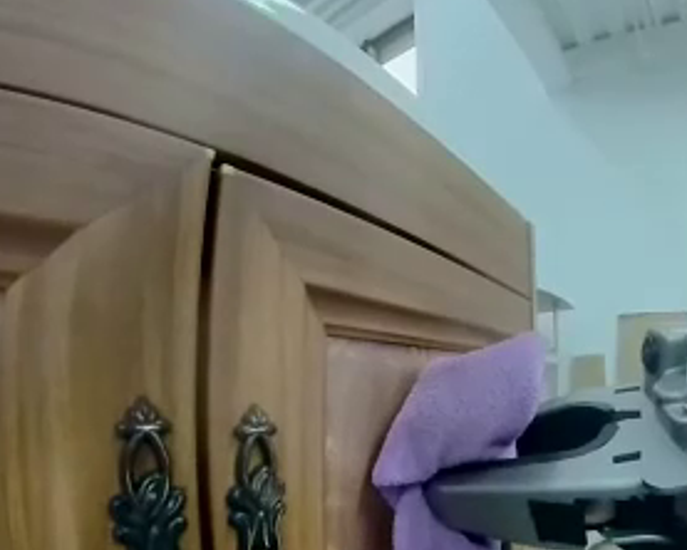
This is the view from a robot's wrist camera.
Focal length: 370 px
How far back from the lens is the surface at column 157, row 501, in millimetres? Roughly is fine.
82 mm
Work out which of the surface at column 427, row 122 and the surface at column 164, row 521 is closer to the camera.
the surface at column 164, row 521
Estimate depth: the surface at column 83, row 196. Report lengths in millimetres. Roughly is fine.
92 mm
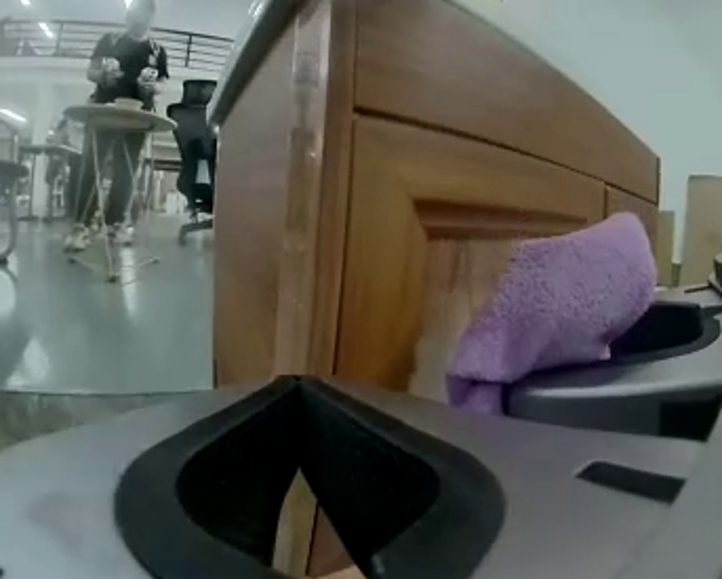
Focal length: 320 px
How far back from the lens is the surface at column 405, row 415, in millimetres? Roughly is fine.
89 mm
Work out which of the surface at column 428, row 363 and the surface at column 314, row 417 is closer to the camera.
the surface at column 314, row 417
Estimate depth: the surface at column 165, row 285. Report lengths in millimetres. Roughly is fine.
987 mm
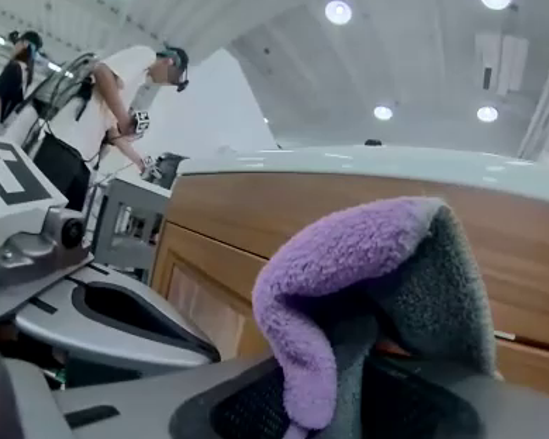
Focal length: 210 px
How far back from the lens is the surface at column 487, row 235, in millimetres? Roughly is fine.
68 mm
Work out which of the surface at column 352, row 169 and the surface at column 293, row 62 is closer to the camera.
the surface at column 352, row 169
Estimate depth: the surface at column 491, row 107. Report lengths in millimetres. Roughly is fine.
2900 mm
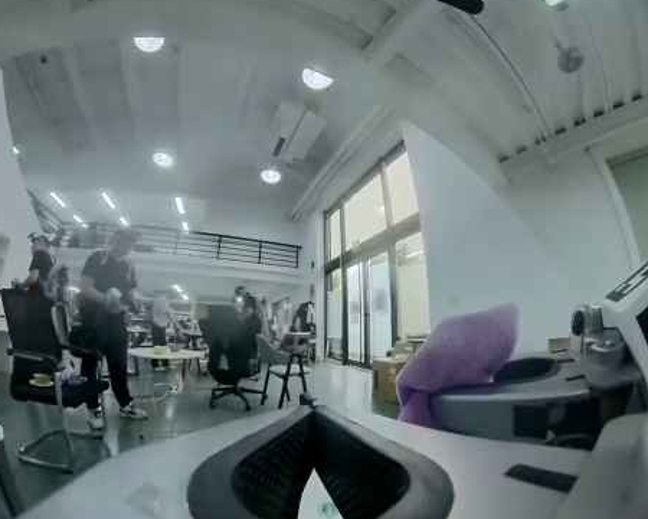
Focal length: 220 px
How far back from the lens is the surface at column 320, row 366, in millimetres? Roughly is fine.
4092 mm
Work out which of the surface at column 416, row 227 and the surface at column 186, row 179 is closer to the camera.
the surface at column 416, row 227
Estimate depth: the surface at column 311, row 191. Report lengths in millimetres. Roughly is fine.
5600 mm
